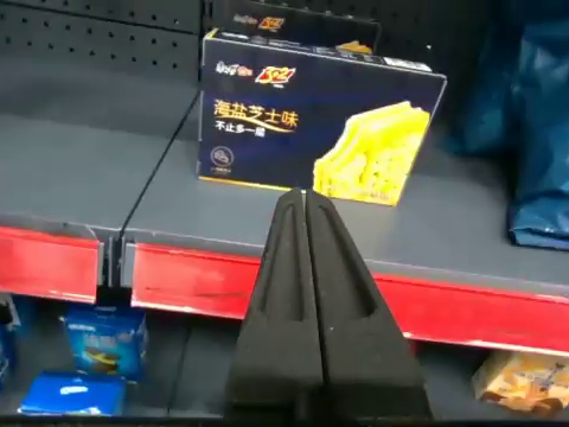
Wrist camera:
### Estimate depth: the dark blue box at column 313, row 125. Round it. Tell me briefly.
0.28 m from the camera.

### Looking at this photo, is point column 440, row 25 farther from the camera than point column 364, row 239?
Yep

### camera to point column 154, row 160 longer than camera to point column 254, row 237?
Yep

